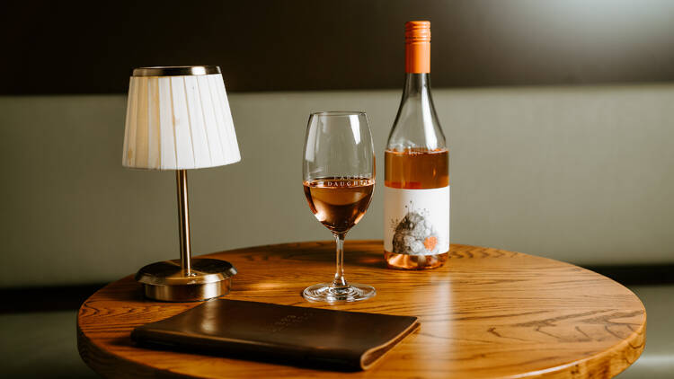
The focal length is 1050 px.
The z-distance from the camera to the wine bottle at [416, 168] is 50.2 in.
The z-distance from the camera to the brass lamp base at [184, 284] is 45.0 in.
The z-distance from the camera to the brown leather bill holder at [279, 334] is 39.0 in.
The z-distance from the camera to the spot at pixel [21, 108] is 66.2 in.
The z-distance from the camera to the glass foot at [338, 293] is 45.3 in.
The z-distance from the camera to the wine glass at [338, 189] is 43.9 in.
